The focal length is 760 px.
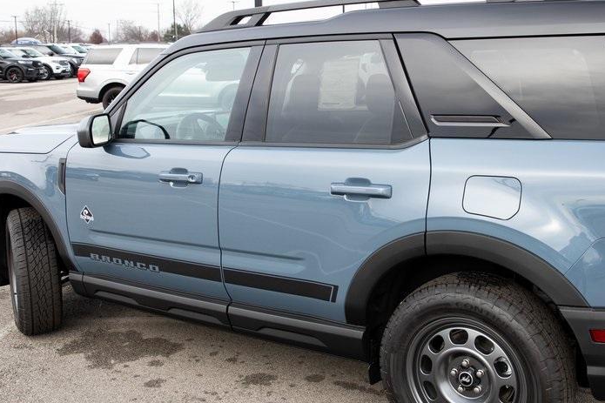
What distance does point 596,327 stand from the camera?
263 cm

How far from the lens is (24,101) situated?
24.4m

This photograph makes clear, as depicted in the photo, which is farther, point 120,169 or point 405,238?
point 120,169

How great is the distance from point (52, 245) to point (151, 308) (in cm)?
87

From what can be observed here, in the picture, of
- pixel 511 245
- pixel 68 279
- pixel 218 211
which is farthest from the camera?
pixel 68 279

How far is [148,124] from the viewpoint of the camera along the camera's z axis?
4005 mm

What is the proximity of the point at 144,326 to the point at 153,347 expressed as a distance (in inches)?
15.3

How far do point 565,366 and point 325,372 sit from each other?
150 cm

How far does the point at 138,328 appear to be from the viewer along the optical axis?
468 centimetres

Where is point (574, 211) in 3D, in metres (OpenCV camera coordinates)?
(0.95, 0.03, 2.61)

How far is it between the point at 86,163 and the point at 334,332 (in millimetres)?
1700

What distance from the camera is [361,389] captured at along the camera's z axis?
12.2 ft

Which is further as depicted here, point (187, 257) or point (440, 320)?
point (187, 257)

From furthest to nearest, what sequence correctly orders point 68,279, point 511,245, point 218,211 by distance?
point 68,279
point 218,211
point 511,245

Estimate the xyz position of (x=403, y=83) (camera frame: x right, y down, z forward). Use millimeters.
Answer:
(416, -485, 3087)

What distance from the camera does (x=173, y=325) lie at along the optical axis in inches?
185

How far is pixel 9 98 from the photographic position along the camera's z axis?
25.8 m

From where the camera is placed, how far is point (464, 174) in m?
2.82

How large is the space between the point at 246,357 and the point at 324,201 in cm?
136

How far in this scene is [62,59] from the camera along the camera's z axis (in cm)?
4030

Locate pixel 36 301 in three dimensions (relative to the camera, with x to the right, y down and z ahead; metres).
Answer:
(-1.51, 0.57, 4.41)

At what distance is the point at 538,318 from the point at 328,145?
113cm

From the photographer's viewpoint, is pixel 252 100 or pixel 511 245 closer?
pixel 511 245
